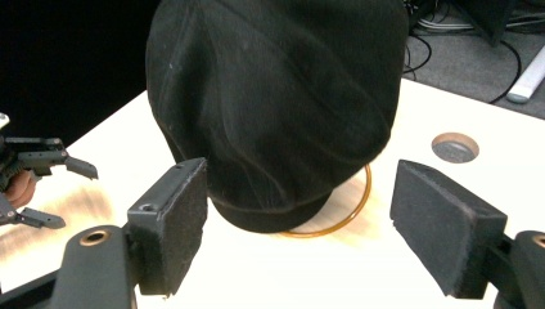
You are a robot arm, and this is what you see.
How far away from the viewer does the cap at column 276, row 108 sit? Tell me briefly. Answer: The estimated depth of the cap at column 276, row 108 from the camera is 6.0 in.
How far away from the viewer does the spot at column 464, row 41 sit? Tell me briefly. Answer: The estimated depth of the spot at column 464, row 41 from the camera is 52.9 in.
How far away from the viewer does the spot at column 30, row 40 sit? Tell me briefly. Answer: The estimated depth of the spot at column 30, row 40 from the camera is 35.3 in.
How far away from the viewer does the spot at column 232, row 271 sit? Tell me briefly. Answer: The estimated depth of the spot at column 232, row 271 from the camera is 12.3 in.
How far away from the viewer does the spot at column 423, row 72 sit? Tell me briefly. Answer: The estimated depth of the spot at column 423, row 72 from the camera is 51.3 in.
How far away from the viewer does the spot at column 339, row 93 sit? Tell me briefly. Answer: The estimated depth of the spot at column 339, row 93 from the camera is 6.4 in.
